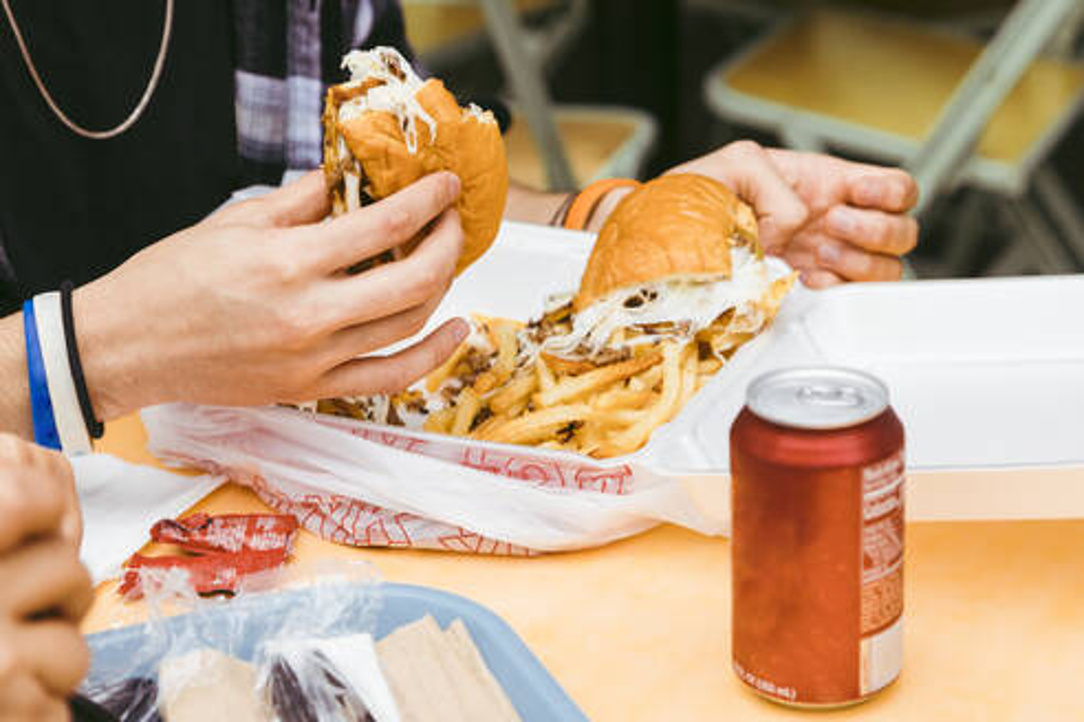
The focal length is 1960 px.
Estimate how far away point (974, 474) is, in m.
0.786
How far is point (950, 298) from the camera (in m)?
0.957
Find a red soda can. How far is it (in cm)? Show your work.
Position in the image: (818, 535)
Endpoints: (818, 368), (818, 703)
Span in pixels = 703 - 368 = 335 px
Physical span: about 12.2 cm
Distance = focal length * physical span / span in pixels = 1960 * 12.2 / 335 = 71.4 cm
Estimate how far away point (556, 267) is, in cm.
106.0
